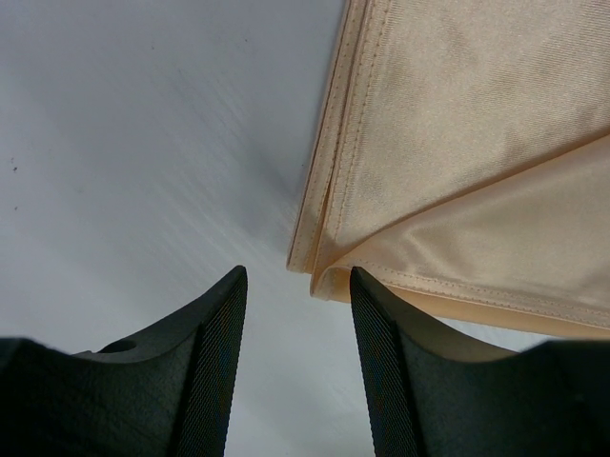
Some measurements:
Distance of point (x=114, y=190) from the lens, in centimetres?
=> Around 15.5 cm.
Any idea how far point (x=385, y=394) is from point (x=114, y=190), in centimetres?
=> Around 13.1 cm.
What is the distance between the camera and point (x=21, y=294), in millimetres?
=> Around 192 mm.
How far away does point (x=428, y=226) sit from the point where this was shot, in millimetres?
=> Around 152 mm.
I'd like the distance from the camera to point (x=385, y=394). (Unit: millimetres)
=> Around 92 mm.
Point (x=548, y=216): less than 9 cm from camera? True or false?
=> False.
